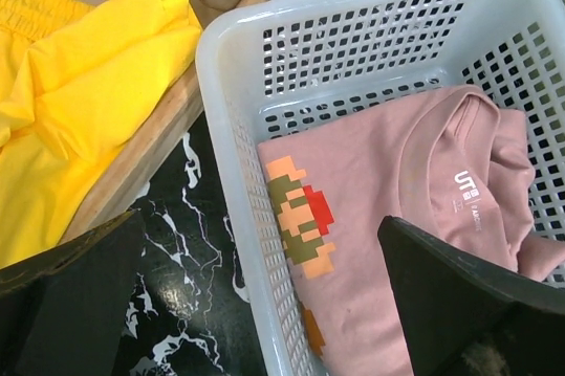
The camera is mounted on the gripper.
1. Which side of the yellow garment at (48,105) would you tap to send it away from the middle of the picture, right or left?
Right
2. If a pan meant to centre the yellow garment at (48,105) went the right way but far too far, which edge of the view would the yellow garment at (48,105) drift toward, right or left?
Right
